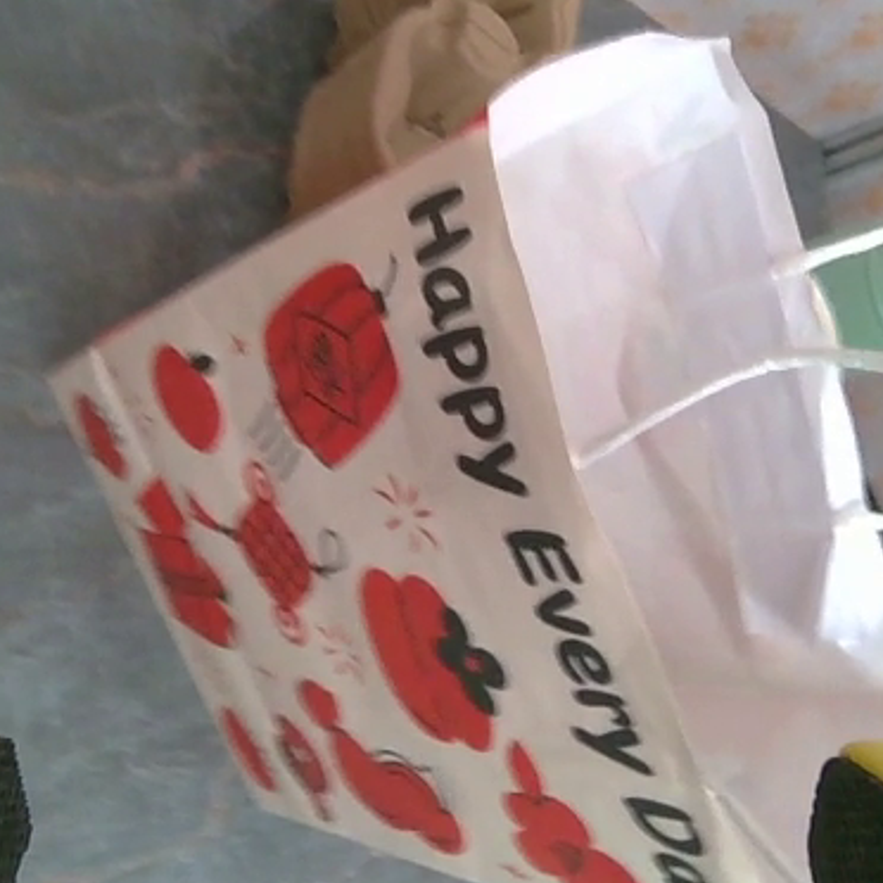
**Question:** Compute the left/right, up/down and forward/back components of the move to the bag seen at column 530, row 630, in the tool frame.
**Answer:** Right: 25 mm, down: 60 mm, forward: 104 mm

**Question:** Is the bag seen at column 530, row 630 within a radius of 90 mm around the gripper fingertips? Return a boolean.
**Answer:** False

